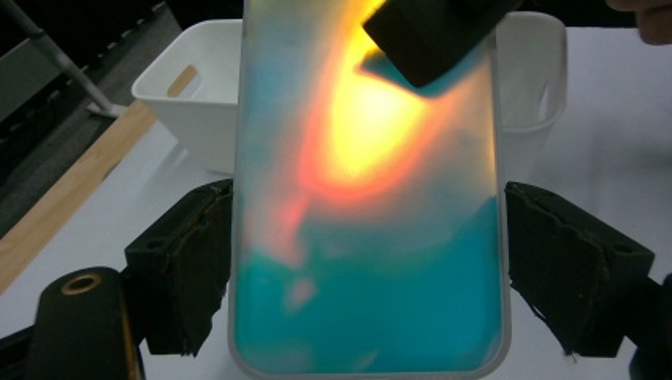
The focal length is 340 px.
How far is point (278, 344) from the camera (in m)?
0.076
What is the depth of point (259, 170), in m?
0.083
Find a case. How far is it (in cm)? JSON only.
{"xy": [368, 238], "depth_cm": 8.0}
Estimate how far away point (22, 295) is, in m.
0.280
